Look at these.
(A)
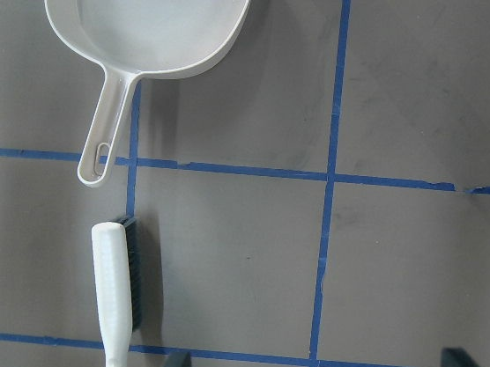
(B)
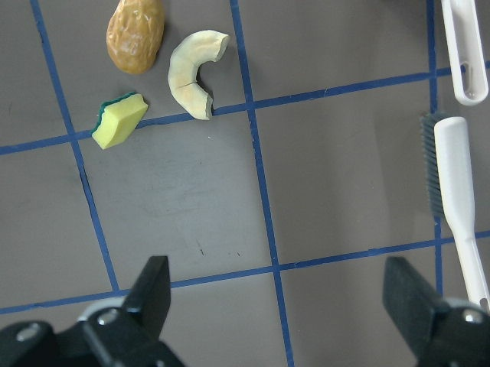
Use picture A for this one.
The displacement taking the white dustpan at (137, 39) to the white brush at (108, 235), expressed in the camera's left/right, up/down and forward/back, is 2 centimetres to the left, 23 centimetres down and 4 centimetres back.
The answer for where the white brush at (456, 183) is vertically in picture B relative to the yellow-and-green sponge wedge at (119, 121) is down.
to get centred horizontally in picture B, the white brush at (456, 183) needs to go left.
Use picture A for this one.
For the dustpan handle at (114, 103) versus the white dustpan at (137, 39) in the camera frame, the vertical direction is down.
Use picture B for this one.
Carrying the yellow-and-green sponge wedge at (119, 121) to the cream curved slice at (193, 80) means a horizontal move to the right in the frame.
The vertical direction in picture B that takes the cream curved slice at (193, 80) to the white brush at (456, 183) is down.
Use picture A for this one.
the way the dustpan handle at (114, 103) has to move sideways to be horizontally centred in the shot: right.
